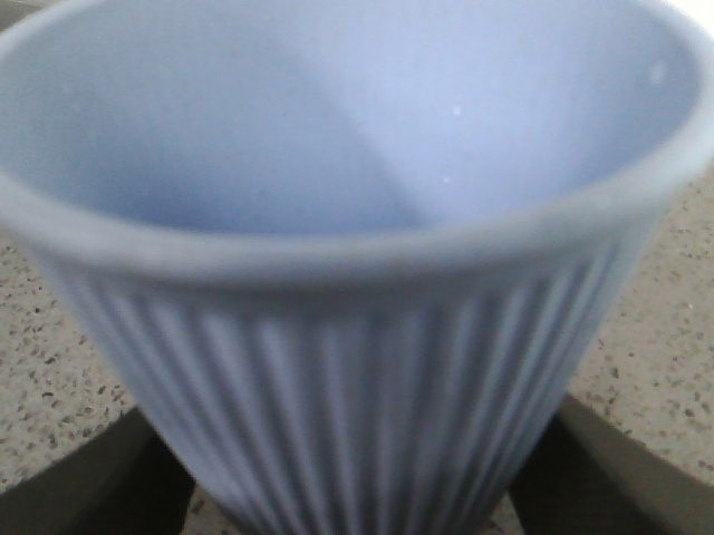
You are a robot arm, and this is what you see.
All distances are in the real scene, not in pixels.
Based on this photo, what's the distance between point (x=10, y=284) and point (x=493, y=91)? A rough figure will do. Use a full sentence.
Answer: A straight line from point (x=10, y=284) to point (x=493, y=91) would be 17 centimetres long.
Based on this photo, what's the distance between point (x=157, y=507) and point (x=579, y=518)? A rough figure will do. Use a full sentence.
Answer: A straight line from point (x=157, y=507) to point (x=579, y=518) would be 6 centimetres long.
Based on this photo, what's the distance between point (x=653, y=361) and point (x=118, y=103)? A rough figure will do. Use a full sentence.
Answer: A straight line from point (x=653, y=361) to point (x=118, y=103) would be 15 centimetres long.
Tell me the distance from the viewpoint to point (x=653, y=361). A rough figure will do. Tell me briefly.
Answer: Point (x=653, y=361) appears at a camera distance of 16 centimetres.
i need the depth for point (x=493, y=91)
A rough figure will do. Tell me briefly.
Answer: The camera depth at point (x=493, y=91) is 10 centimetres.
